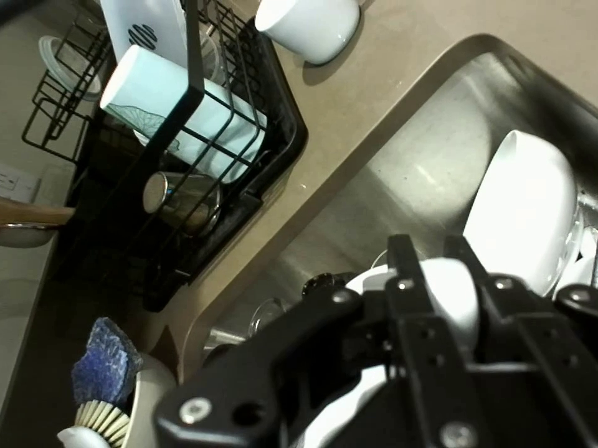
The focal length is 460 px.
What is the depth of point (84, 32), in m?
0.568
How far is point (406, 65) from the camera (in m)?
0.370
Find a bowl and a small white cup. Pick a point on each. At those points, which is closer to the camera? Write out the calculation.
Bowl: at (524, 224), depth ~ 30.2 cm
Small white cup: at (311, 25), depth ~ 42.7 cm
Comparison: 30.2 < 42.7
Closer to the camera: bowl
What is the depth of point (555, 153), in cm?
30.8
